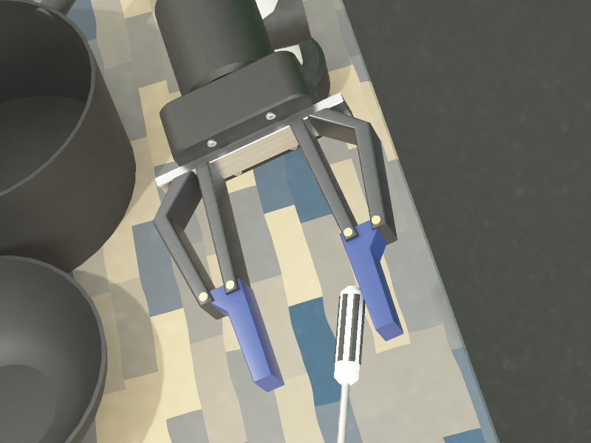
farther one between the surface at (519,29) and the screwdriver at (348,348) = surface at (519,29)
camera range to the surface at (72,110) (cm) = 101.6
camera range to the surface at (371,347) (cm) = 85.1
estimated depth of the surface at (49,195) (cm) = 86.0
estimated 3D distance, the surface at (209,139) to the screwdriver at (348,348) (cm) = 13.4
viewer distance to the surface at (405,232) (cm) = 89.8
